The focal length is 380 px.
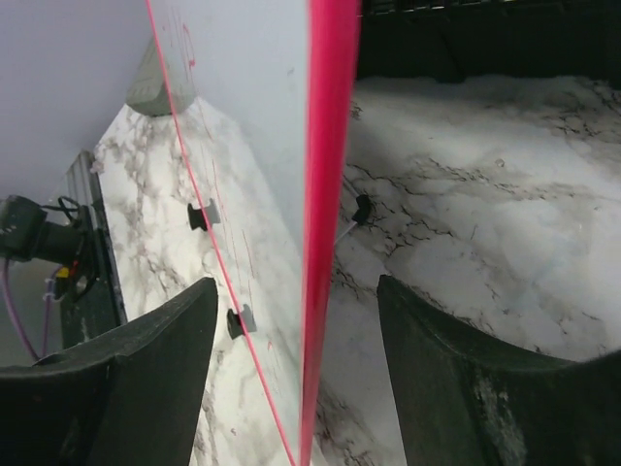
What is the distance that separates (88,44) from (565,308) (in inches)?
33.90

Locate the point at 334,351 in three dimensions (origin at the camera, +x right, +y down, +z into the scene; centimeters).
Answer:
(1.6, 9.1, 29.5)

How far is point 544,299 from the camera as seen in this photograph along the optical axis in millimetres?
222

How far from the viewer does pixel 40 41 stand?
682 millimetres

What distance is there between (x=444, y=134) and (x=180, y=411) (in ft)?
0.887

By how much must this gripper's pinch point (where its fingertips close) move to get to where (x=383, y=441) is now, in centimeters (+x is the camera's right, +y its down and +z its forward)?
(5.3, 11.8, 10.3)

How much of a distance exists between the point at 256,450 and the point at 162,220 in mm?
330

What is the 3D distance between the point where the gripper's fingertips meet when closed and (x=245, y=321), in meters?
0.190

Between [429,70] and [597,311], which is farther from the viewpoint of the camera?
[429,70]

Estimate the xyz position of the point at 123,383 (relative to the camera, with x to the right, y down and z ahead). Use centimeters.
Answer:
(-3.8, 3.0, 7.5)

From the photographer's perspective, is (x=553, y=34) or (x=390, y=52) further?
(x=390, y=52)

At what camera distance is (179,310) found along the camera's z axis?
107mm

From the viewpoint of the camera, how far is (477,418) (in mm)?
61

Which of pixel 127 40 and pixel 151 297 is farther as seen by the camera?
pixel 127 40

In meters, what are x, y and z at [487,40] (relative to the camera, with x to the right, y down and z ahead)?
(0.112, -0.125, 0.242)

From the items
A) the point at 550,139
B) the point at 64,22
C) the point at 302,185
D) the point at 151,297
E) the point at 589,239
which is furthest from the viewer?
the point at 64,22

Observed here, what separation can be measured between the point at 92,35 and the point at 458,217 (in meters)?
0.772

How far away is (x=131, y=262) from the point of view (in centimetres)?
53.7

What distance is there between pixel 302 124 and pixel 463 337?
0.059 metres

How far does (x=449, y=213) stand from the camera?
27.5 cm

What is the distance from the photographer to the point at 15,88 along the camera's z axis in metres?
0.710

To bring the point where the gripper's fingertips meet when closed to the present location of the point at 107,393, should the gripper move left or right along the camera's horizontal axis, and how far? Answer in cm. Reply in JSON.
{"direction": "left", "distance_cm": 3.2}

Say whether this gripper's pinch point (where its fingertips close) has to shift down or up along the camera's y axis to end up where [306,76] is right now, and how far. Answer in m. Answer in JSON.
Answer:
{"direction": "up", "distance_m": 0.044}

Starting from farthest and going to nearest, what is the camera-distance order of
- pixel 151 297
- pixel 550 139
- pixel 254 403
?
1. pixel 151 297
2. pixel 254 403
3. pixel 550 139

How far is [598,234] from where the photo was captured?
0.709ft

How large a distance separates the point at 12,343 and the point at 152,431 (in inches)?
32.88

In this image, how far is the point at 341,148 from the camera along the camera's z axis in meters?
0.064
